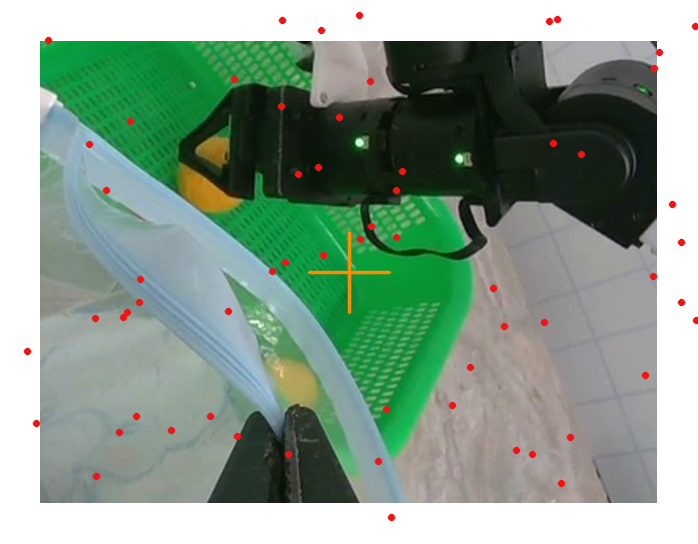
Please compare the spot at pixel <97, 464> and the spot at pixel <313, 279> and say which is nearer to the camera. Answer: spot at pixel <97, 464>
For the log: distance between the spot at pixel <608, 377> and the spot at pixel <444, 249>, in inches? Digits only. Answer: 15.6
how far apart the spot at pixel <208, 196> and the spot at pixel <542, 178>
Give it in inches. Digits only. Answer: 9.3
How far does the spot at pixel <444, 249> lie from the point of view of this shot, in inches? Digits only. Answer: 20.3
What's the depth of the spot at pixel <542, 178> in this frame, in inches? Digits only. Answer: 11.7
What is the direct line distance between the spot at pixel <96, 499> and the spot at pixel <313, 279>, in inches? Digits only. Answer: 10.8
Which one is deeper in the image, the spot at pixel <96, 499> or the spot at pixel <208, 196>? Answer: spot at pixel <208, 196>
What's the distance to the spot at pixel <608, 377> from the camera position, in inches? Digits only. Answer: 31.5
